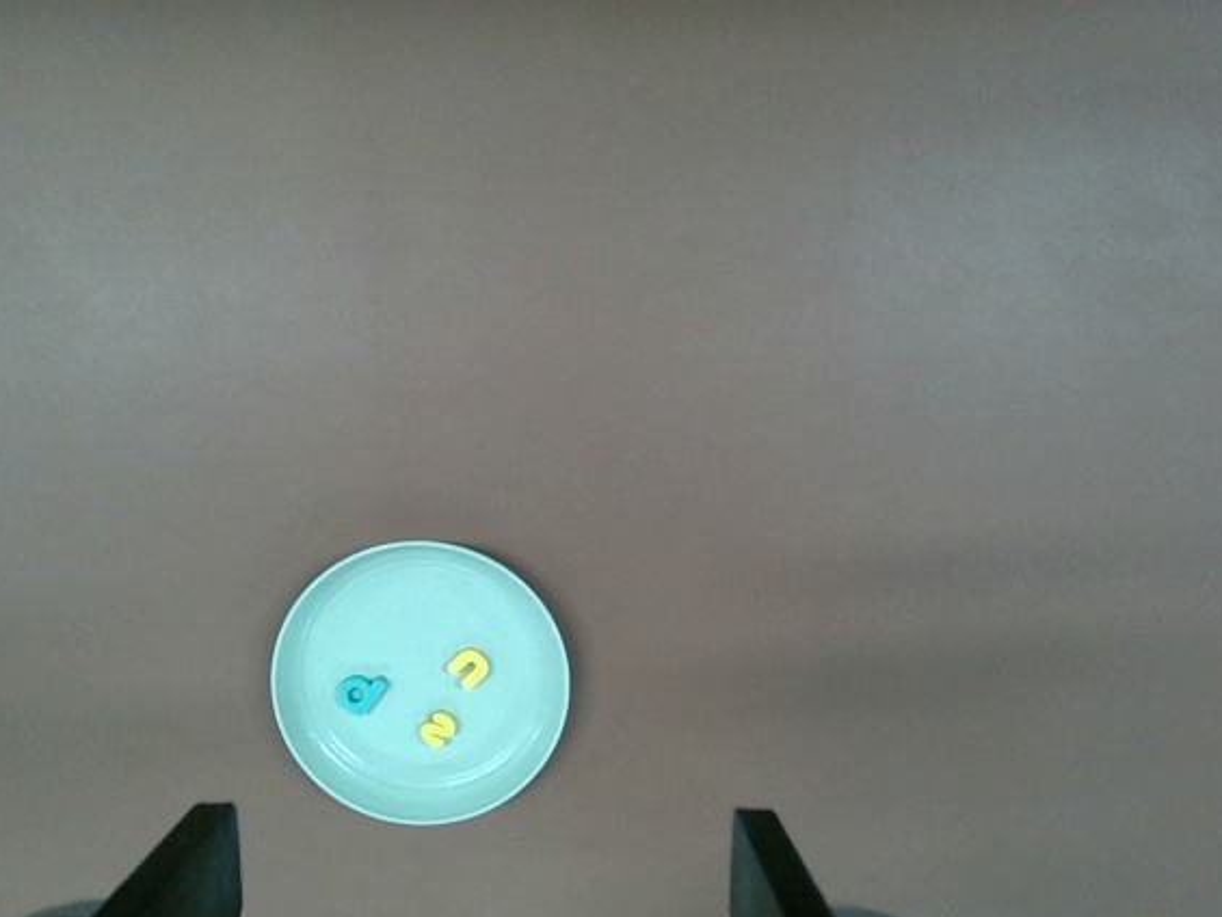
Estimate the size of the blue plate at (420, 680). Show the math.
True span ≈ 19.8 cm
Edges: (271, 682), (567, 682)
Apparent span = 567 - 271 = 296 px
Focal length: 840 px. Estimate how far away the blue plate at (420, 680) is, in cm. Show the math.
Distance = focal length × true span / apparent span = 840 × 19.8 / 296 = 56.2 cm
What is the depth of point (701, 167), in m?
0.531
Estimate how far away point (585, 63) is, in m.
0.522
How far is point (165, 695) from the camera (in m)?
0.586
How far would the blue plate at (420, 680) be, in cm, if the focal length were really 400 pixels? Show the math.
Distance = focal length × true span / apparent span = 400 × 19.8 / 296 = 26.8 cm
